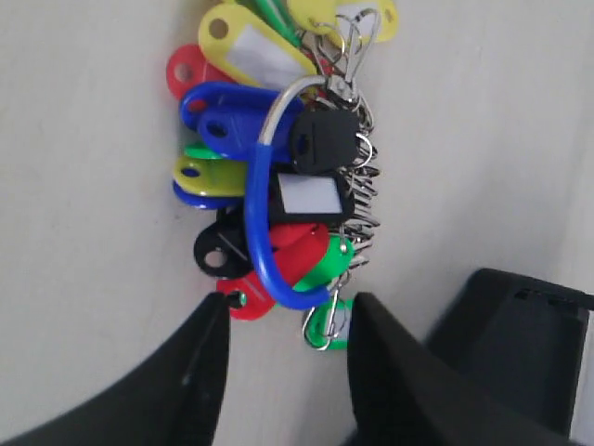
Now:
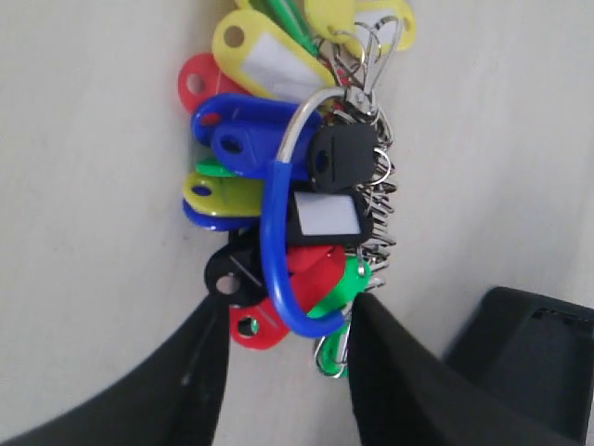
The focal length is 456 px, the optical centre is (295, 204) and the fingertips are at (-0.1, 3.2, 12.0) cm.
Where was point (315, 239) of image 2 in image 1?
[298, 217]
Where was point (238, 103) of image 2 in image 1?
[222, 91]
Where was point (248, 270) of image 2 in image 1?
[235, 246]
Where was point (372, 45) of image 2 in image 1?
[353, 36]
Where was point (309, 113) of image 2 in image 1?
[290, 99]
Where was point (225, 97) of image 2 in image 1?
[211, 85]
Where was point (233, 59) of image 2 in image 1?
[218, 50]
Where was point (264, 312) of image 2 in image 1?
[250, 284]
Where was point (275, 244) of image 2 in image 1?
[258, 221]
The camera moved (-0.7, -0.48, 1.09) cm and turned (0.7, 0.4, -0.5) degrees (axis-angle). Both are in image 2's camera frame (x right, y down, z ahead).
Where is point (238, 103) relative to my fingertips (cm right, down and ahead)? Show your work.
In image 1: (222, 91)
Lens distortion: small
Corrected for the turn = (222, 91) rotated by (-0.7, -0.4, 0.5) degrees = (220, 96)
Parallax in x = 220 − 238 = -18 px
Pixels from centre = 220 − 295 = -75 px
Depth = (focal length × move right − pixels from centre × move ahead) ÷ parallax = (456 × (-0.7) − (-75) × 1.09) ÷ (-18) = (-319.2 − (-81.75)) ÷ (-18) = -237.45 ÷ (-18) = 13.2 cm
Right of the camera = (x − centre x) × depth ÷ focal length = (238 − 295) × 13.2 ÷ 456 = -1.6 cm
Down from the camera = (y − centre y) × depth ÷ focal length = (103 − 204) × 13.2 ÷ 456 = -2.9 cm
From the fingertips = (right, down, depth) − fingertips = (-1.6, -2.9, 13.2) − (-0.1, 3.2, 12.0) = (-1.5, -6.1, 1.2) cm
Between the fingers? no
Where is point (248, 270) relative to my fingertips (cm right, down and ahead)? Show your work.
In image 1: (235, 246)
Lens distortion: small
Corrected for the turn = (235, 246) rotated by (-0.7, -0.4, 0.5) degrees = (231, 251)
Parallax in y = 251 − 270 = -19 px
Pixels from centre = 251 − 204 = 47 px
Depth = (focal length × move down − pixels from centre × move ahead) ÷ parallax = (456 × (-0.48) − 47 × 1.09) ÷ (-19) = (-218.88 − 51.23) ÷ (-19) = -270.11 ÷ (-19) = 14.2 cm
Right of the camera = (x − centre x) × depth ÷ focal length = (248 − 295) × 14.2 ÷ 456 = -1.5 cm
Down from the camera = (y − centre y) × depth ÷ focal length = (270 − 204) × 14.2 ÷ 456 = 2.1 cm
From the fingertips = (right, down, depth) − fingertips = (-1.5, 2.1, 14.2) − (-0.1, 3.2, 12.0) = (-1.4, -1.1, 2.2) cm
Between the fingers? no
